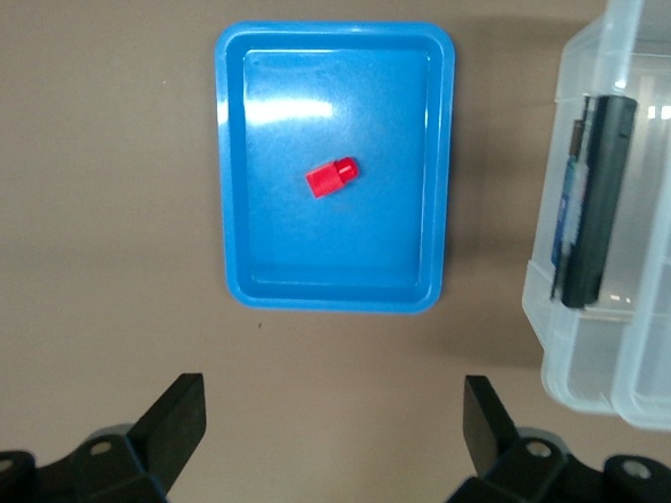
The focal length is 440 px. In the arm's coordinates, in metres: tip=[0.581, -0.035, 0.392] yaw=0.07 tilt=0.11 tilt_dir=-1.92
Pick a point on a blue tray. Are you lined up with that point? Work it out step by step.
Blue tray: at (314, 93)
Spot straight below the gripper: (367, 225)
Error right in the picture ≈ -0.060 m
Error up in the picture ≈ 0.160 m
Picture right, in the arm's axes = (cos(yaw), sin(yaw)) = (cos(0.07), sin(0.07)) = (0.998, 0.070)
Picture up, in the arm's axes = (-sin(yaw), cos(yaw)) = (-0.070, 0.998)
Move = error right × picture right + error up × picture up = -0.060 × (0.998, 0.070) + 0.160 × (-0.070, 0.998) = (-0.071, 0.155) m
New position = tip + move = (0.581, -0.035) + (-0.071, 0.155) = (0.510, 0.120) m
Distance to move = √((-0.071)² + 0.155²) = 0.170 m
Lined up (within 0.02 m)? 0.170 ≥ 0.02, so no
